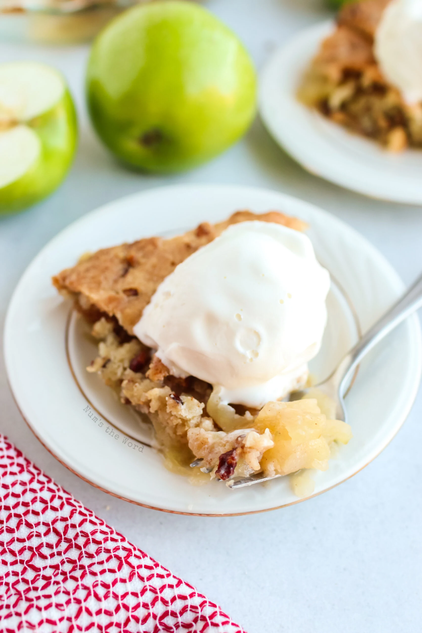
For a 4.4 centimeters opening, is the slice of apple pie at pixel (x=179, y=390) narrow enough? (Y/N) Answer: N.
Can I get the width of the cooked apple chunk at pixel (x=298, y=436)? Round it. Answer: About 4 centimeters.
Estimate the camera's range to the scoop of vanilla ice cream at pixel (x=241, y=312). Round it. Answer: About 34 centimeters.
